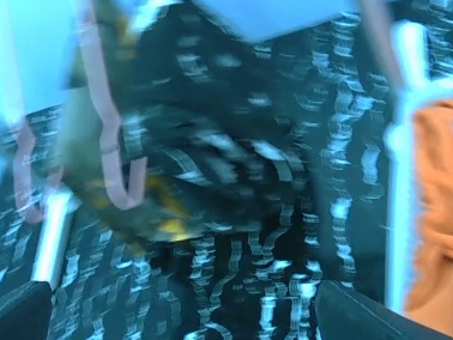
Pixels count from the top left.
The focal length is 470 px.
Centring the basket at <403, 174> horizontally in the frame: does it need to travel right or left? left
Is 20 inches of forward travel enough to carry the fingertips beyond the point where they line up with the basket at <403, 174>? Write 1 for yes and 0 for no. 1
